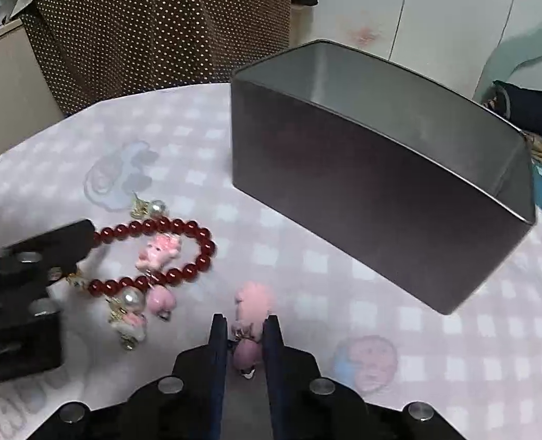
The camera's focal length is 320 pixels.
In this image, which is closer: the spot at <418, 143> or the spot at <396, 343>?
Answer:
The spot at <396, 343>.
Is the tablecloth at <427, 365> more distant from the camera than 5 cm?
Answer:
Yep.
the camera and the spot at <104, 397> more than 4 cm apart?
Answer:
Yep.
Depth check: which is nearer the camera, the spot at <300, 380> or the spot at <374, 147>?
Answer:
The spot at <300, 380>.
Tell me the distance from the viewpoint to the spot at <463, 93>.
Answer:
105.3 cm.
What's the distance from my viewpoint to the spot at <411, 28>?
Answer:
95.2 cm.
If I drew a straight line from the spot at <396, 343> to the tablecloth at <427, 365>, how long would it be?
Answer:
1.8 cm.
